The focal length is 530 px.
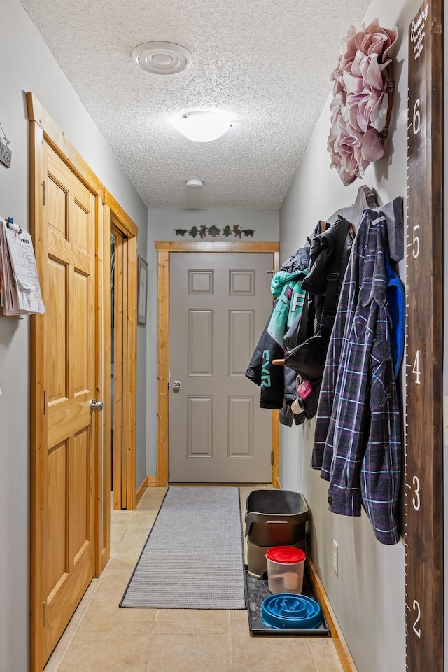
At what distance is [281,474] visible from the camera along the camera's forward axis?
13.8 feet

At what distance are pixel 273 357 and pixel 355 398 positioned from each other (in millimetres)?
1240

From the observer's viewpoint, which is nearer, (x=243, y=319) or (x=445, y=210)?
(x=445, y=210)

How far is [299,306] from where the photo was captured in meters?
2.39

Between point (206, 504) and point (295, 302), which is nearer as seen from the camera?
point (295, 302)

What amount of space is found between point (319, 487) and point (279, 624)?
64cm

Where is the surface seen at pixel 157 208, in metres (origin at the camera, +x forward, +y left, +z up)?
(4.55, 0.57, 1.09)

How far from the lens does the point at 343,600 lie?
2.11 meters

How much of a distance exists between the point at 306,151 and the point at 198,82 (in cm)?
100

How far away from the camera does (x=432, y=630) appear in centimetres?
112

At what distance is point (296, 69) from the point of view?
2197 millimetres

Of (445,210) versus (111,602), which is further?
(111,602)

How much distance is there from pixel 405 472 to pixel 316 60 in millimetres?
1649

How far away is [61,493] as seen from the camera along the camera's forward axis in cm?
226

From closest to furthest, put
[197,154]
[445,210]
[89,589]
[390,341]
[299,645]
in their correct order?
1. [445,210]
2. [390,341]
3. [299,645]
4. [89,589]
5. [197,154]

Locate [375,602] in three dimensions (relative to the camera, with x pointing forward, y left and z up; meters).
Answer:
(1.66, -0.47, -0.83)

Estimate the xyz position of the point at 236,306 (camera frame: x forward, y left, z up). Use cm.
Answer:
(460, -11, 25)

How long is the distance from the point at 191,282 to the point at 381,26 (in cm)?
310

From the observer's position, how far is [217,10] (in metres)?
1.80

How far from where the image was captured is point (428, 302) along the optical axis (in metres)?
1.15

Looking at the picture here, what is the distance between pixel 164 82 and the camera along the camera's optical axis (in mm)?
2311

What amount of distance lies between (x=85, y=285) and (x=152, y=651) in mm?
1631

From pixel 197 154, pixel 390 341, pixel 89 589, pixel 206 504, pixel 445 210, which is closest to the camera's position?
pixel 445 210
